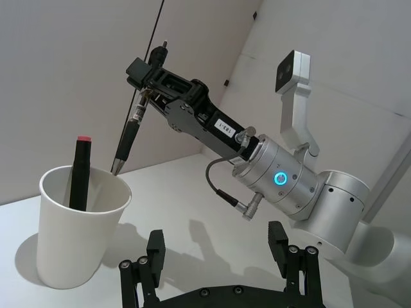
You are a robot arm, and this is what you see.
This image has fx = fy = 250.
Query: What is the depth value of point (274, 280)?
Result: 41.5 cm
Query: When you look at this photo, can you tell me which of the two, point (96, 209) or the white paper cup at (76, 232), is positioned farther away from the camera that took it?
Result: Point (96, 209)
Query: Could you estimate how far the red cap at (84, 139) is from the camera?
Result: 27.4 cm
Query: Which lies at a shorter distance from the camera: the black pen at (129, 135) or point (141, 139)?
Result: The black pen at (129, 135)
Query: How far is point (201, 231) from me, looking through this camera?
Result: 46.3 cm
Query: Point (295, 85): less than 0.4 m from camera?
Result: Yes
